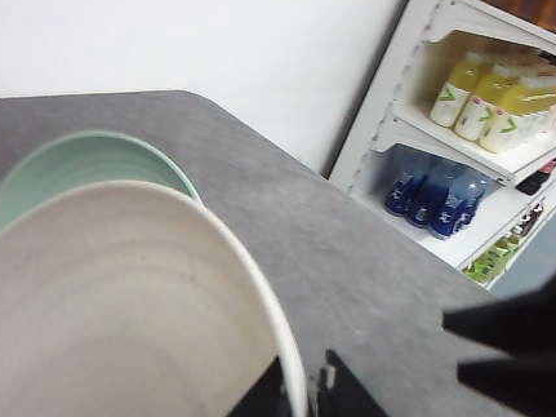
distance from camera to the point at (123, 50): 88.1 centimeters
the point at (40, 39) range from camera: 76.6 centimeters
the point at (32, 91) depth (from camera): 80.0 centimeters
d(the point at (423, 230), the point at (40, 39)): 119.9 centimeters
proximity winner the point at (281, 398) vs the point at (159, 41): The point at (281, 398)
estimated depth of the point at (119, 208): 17.0 centimeters
range to the point at (423, 230): 168.3 centimeters
